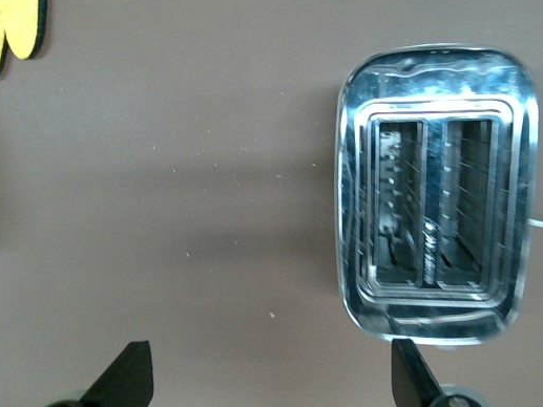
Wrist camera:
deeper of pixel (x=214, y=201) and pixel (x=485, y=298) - Pixel (x=214, y=201)
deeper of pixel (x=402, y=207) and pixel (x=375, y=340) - Pixel (x=375, y=340)
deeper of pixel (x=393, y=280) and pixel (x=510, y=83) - Pixel (x=393, y=280)
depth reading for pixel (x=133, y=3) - 0.524 m
